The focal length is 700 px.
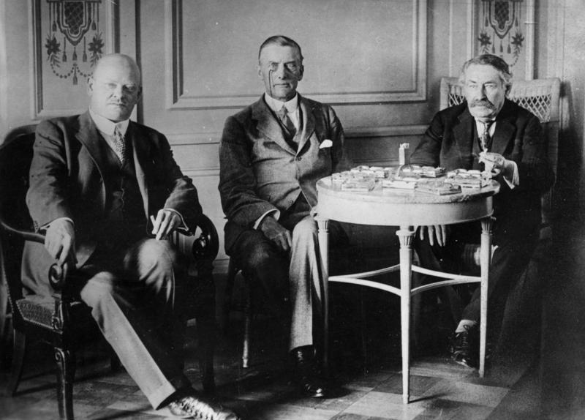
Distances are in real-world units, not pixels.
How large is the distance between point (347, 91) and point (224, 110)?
0.54m

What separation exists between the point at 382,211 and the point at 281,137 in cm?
64

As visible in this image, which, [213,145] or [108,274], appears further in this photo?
[213,145]

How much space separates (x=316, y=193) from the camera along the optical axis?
8.81 feet

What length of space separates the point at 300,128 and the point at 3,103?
1.07 m

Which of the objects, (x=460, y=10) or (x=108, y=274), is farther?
(x=460, y=10)

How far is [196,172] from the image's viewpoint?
2.86 meters

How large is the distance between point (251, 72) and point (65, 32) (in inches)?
29.7

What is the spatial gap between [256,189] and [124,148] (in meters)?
0.55

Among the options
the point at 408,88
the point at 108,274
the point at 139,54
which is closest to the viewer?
the point at 108,274

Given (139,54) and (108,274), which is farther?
(139,54)

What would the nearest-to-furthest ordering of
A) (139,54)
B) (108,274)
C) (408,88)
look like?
(108,274) → (139,54) → (408,88)

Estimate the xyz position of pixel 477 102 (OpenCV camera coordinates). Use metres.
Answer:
(0.73, -0.42, 2.78)

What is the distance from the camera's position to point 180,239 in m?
2.81

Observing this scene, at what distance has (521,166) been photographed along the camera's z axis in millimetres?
2715

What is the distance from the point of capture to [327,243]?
7.89 feet

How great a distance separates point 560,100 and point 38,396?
2249 millimetres

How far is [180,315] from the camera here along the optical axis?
2283 millimetres

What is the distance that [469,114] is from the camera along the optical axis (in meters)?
2.82

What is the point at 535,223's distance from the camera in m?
2.75

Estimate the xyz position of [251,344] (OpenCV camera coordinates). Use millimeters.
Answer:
(-148, 490, 2559)

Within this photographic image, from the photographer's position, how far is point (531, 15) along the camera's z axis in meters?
2.76

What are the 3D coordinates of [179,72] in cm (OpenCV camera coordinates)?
(-43, -52, 266)
